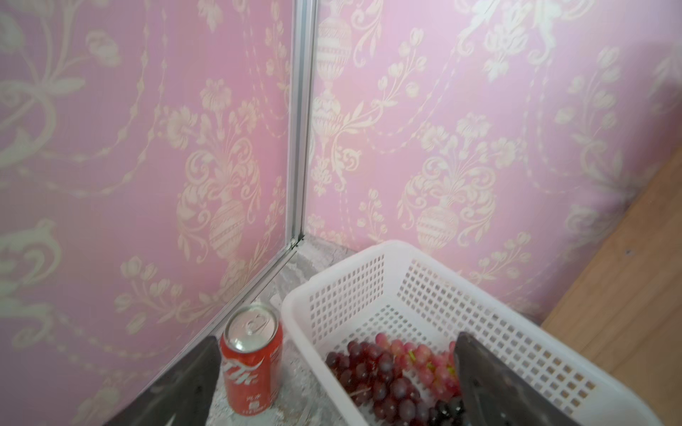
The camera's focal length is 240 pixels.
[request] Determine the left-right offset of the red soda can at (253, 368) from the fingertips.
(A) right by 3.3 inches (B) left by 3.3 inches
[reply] (B)
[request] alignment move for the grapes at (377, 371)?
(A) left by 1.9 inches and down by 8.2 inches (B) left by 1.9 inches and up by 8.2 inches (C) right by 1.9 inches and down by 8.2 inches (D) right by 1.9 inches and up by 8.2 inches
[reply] (C)
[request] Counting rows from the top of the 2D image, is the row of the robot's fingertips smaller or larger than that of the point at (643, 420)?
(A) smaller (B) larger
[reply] (A)
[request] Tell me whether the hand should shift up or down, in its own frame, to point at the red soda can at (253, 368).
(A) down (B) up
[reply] (A)
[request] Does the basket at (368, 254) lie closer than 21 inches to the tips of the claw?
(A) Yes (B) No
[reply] (A)
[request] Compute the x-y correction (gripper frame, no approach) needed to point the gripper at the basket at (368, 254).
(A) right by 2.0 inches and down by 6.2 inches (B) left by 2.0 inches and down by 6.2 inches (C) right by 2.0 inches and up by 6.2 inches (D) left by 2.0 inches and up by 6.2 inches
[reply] (A)
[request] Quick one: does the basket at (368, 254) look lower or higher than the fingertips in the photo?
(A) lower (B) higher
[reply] (B)
